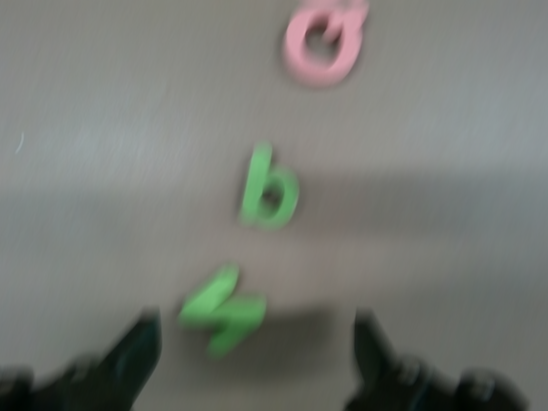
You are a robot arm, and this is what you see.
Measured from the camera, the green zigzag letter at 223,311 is 15.6 cm away.
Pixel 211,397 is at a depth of 17.0 cm.
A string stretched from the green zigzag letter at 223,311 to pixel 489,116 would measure 15.5 cm.
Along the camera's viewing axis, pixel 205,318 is 15.7 cm out.
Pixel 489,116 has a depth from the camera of 15.5 cm.
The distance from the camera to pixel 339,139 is 15.6 cm.
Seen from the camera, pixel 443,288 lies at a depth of 16.3 cm.
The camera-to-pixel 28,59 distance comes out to 15.4 cm.
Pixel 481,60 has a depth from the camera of 15.2 cm.
